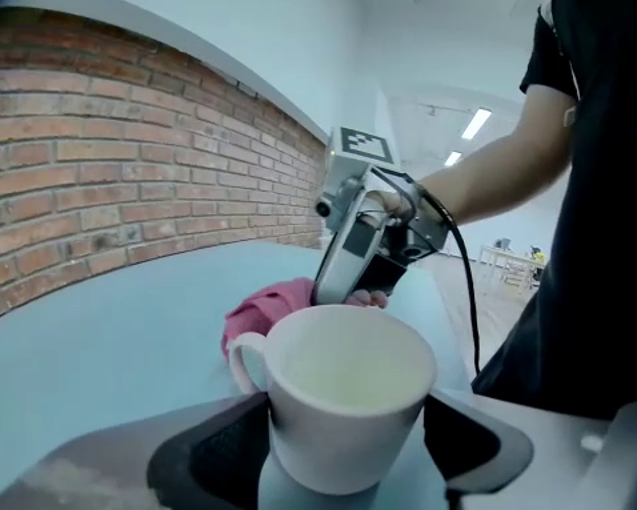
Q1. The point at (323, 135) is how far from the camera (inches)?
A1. 48.1 inches.

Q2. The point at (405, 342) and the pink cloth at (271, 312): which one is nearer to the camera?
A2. The point at (405, 342).

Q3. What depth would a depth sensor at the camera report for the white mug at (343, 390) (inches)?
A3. 2.9 inches.

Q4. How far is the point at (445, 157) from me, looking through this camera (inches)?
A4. 172.7 inches.

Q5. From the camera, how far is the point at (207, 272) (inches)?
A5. 18.1 inches.

